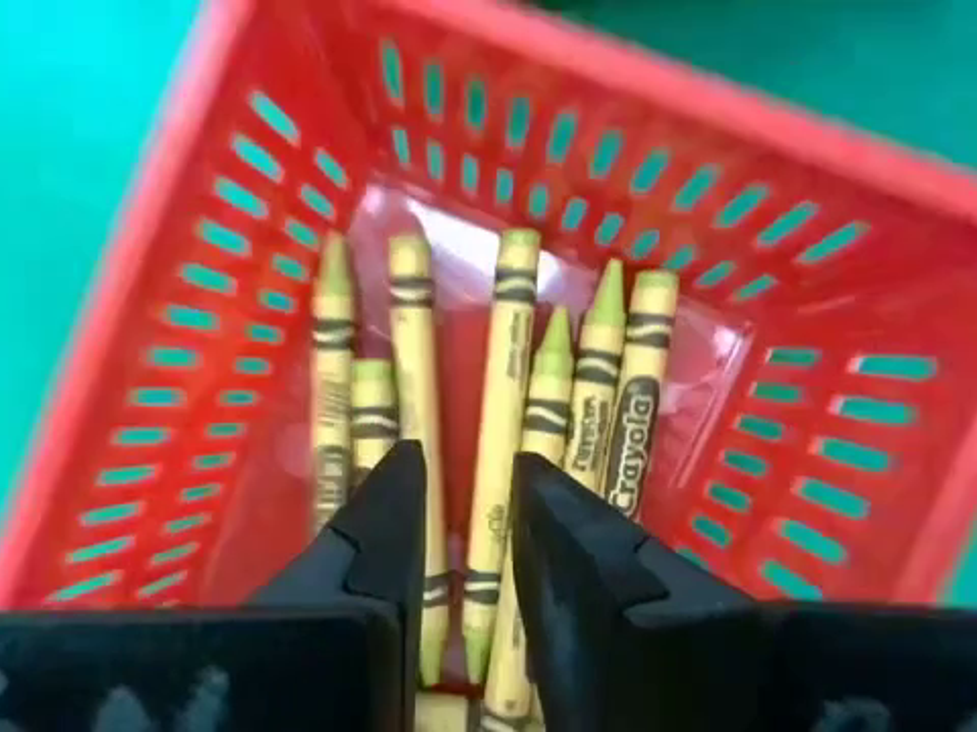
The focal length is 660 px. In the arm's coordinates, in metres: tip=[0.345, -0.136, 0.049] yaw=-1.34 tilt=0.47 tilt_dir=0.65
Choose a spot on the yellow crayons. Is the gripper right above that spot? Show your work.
Yellow crayons: pixel (515, 387)
Going straight down, the gripper lands at: (486, 465)
Offset right in the image ≈ 0.007 m
Offset up in the image ≈ 0.016 m
Image right, in the arm's axes = (cos(yaw), sin(yaw)) = (cos(-1.34), sin(-1.34)) = (0.229, -0.973)
Image up, in the arm's axes = (-sin(yaw), cos(yaw)) = (0.973, 0.229)
Move = offset right × image right + offset up × image up = 0.007 × (0.229, -0.973) + 0.016 × (0.973, 0.229) = (0.017, -0.003) m
New position = tip + move = (0.345, -0.136) + (0.017, -0.003) = (0.362, -0.139) m
Length of the move = √(0.017² + (-0.003)²) = 0.017 m
Lined up (within 0.02 m)? 0.017 < 0.02, so yes
